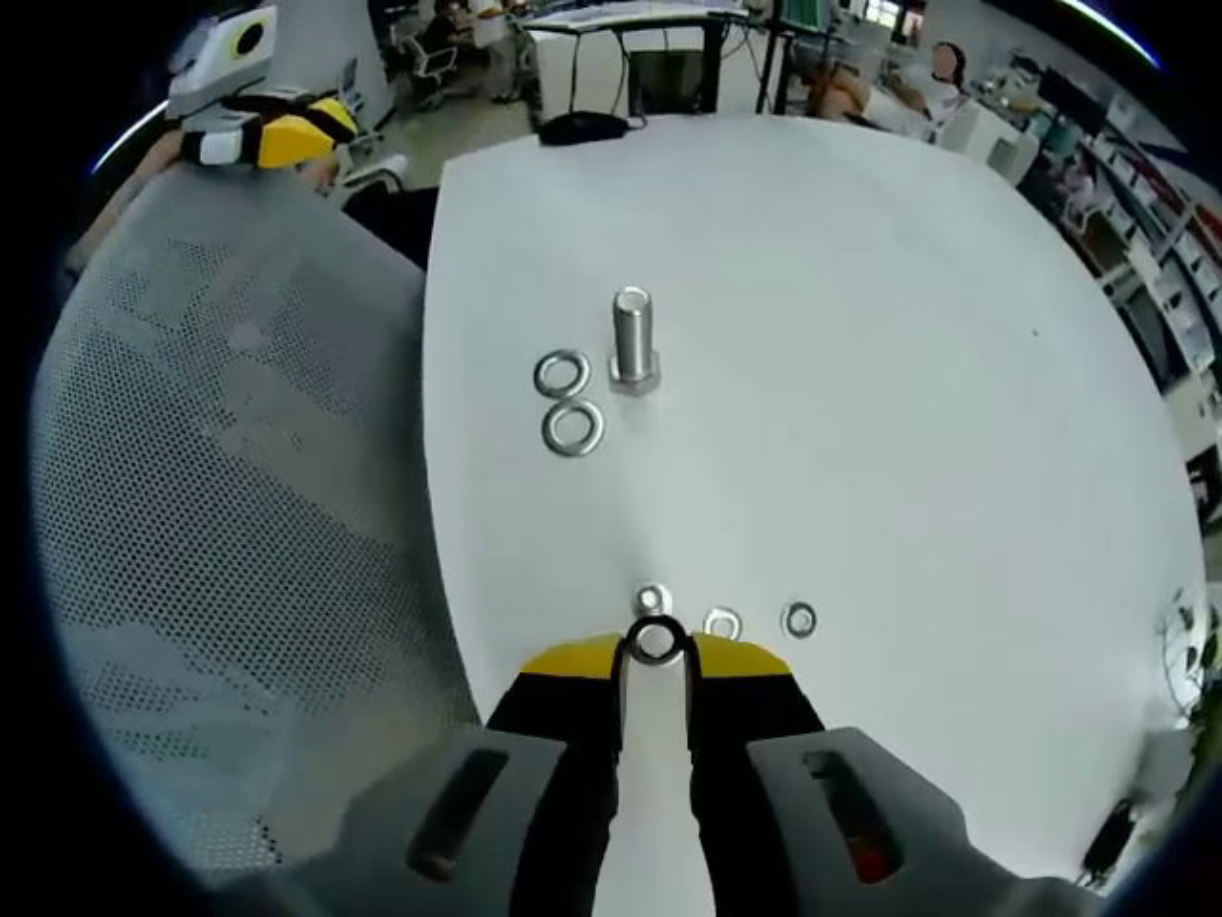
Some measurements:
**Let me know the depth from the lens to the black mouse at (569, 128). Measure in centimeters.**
About 37.2 centimeters from the camera.

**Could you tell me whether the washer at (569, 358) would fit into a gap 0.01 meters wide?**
No.

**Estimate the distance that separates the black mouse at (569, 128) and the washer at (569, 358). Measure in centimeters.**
approx 36.8 centimeters

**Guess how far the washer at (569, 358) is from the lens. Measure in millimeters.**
Its depth is about 252 millimeters.

